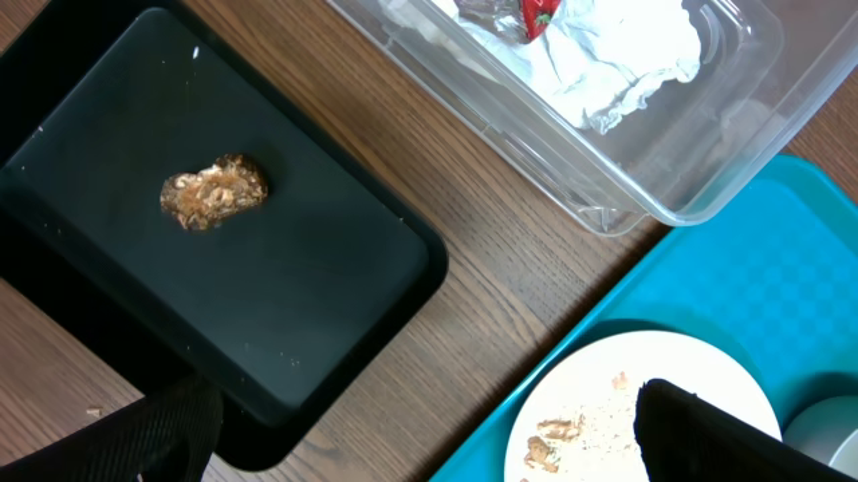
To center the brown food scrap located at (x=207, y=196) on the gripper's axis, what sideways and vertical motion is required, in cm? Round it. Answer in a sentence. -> To center the brown food scrap located at (x=207, y=196) on the tool axis, the gripper moves 14 cm left and 2 cm down.
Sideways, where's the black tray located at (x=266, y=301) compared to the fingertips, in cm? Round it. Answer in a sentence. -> Seen from the wrist camera, the black tray located at (x=266, y=301) is offset from the fingertips by 11 cm left.
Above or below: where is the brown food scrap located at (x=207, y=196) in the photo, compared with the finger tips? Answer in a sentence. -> In the photo, the brown food scrap located at (x=207, y=196) is above the finger tips.
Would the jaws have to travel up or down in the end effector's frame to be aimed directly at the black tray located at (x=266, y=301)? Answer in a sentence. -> For pointing at the black tray located at (x=266, y=301), the required vertical shift in the end effector's frame is down.
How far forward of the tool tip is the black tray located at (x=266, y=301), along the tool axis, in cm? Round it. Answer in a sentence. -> The forward distance from the fingertips along the tool axis to the black tray located at (x=266, y=301) is 18 cm.
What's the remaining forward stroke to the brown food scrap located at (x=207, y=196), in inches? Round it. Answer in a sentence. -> For the fingertips to be even with the brown food scrap located at (x=207, y=196), the arm must advance 7 in.
